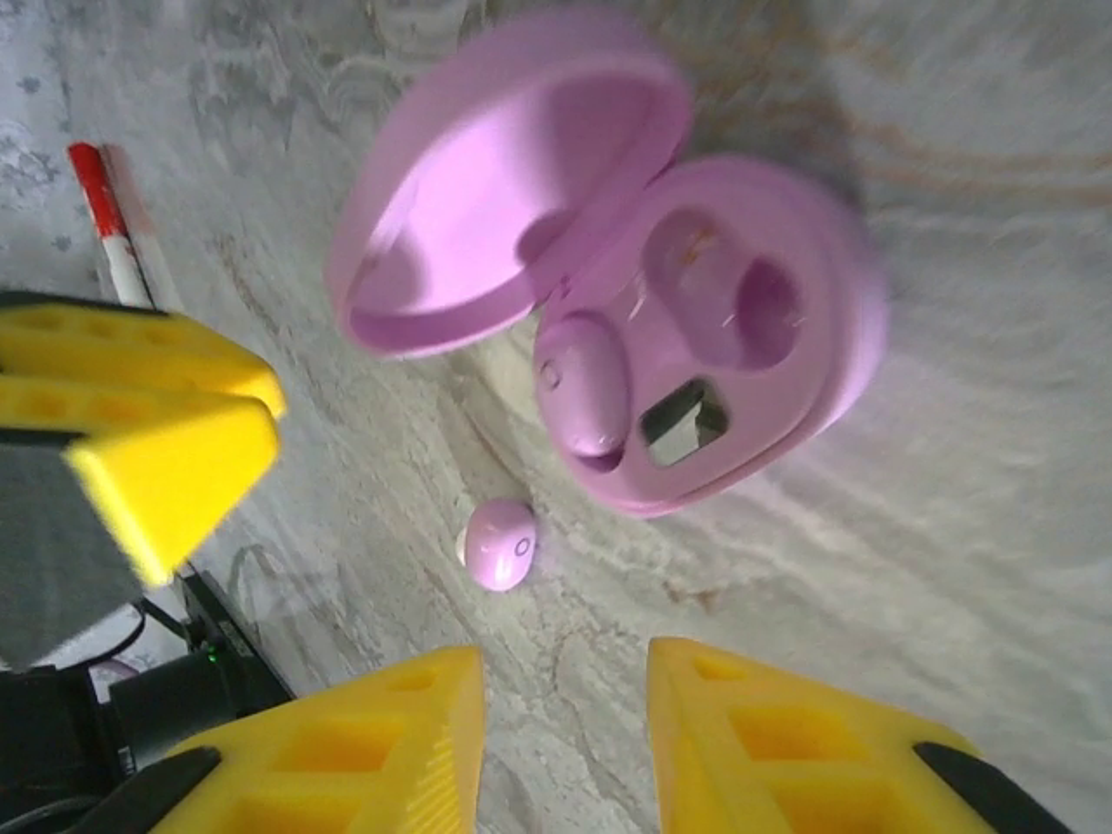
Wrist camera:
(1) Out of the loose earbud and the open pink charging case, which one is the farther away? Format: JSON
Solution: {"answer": "loose earbud"}
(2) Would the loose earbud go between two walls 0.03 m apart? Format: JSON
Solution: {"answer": true}
